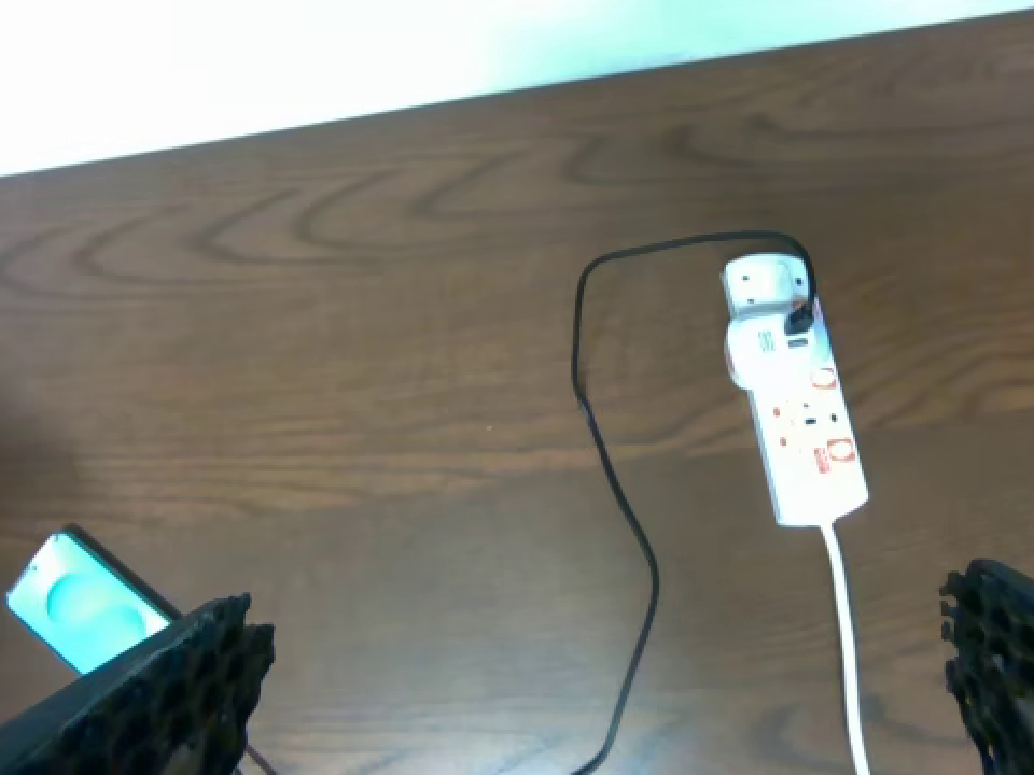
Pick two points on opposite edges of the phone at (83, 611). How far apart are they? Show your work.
Physical size ≈ 7.6 cm
Edge pixels: (51, 649), (121, 567)
Size in pixels = sqrt((121 - 51)^2 + (649 - 567)^2) = 108 px
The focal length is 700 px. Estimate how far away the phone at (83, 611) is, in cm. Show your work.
Depth = focal length * physical size / size in pixels = 700 * 7.6 / 108 = 49.3 cm
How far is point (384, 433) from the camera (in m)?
0.554
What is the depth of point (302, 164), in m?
0.630
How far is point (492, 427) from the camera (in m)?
0.548
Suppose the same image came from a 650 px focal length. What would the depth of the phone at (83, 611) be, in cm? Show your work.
Depth = focal length * physical size / size in pixels = 650 * 7.6 / 108 = 45.7 cm
